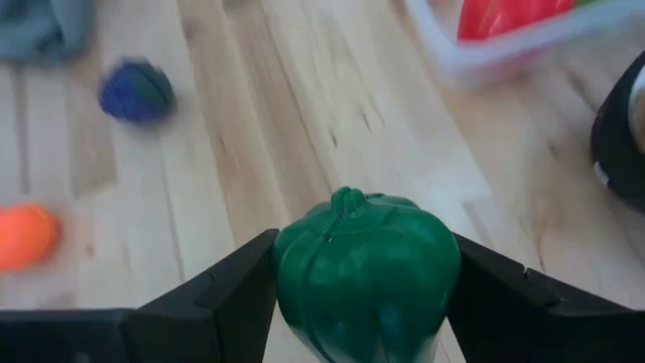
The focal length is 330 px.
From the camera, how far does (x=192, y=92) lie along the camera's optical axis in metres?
0.282

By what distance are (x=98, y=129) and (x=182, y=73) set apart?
9.4cm

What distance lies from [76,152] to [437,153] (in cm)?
31.0

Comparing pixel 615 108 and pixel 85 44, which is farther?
pixel 85 44

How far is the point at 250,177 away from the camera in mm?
247

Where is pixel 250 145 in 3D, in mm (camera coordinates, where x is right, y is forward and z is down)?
(-56, 255, -29)

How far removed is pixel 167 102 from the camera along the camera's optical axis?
10.38 inches

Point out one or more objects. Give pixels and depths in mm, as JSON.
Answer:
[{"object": "dark green pepper", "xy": [365, 271], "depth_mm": 71}]

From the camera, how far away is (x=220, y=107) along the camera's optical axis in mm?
271

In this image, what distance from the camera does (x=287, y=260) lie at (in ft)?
0.262

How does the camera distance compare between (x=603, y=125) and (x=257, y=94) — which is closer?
(x=603, y=125)

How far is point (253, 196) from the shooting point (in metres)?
0.242

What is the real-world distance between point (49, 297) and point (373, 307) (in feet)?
0.992

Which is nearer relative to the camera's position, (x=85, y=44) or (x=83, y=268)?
(x=83, y=268)

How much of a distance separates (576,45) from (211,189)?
277mm

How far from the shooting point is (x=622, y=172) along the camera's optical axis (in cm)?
15.9

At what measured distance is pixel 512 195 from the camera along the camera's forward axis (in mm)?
203

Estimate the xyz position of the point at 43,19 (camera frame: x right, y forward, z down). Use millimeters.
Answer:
(-264, 306, -154)
